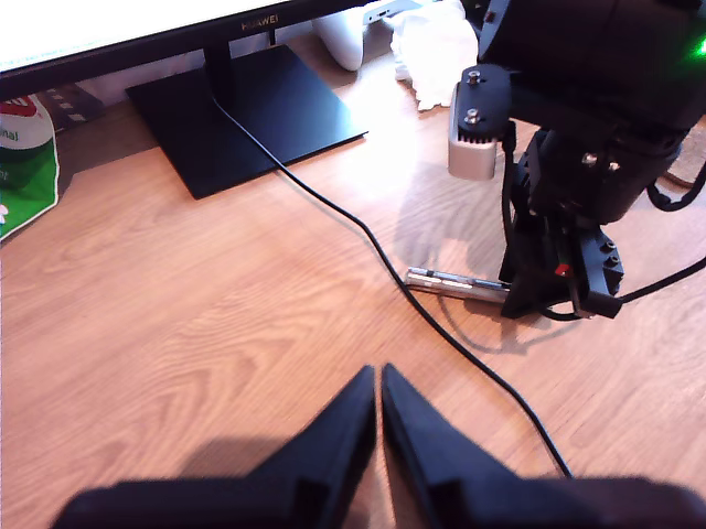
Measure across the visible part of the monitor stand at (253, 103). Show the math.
Actual size ~ 18.2 cm
Edge pixels: (158, 141), (318, 78)
Size in pixels = sqrt((318 - 158)**2 + (141 - 78)**2) = 172 px
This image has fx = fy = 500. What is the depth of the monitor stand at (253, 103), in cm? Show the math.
Distance = focal length * actual size / size in pixels = 500 * 18.2 / 172 = 52.9 cm
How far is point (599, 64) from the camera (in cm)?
21.7
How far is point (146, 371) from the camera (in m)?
0.333
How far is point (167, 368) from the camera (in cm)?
33.5
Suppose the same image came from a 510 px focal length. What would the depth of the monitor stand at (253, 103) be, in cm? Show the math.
Distance = focal length * actual size / size in pixels = 510 * 18.2 / 172 = 54.0 cm
